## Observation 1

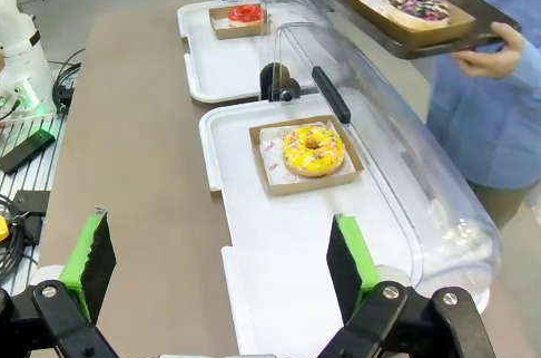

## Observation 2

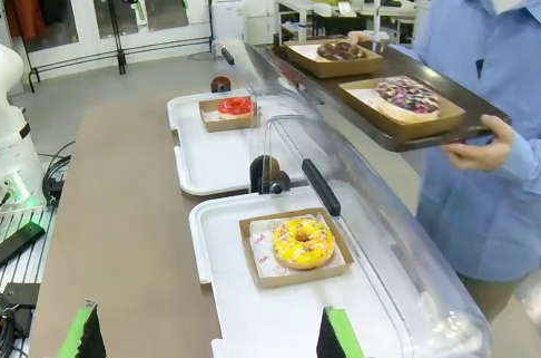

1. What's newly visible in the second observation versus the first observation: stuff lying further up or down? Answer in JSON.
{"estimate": "up"}
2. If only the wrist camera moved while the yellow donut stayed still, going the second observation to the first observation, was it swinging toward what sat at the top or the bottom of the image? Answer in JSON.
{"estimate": "the bottom"}
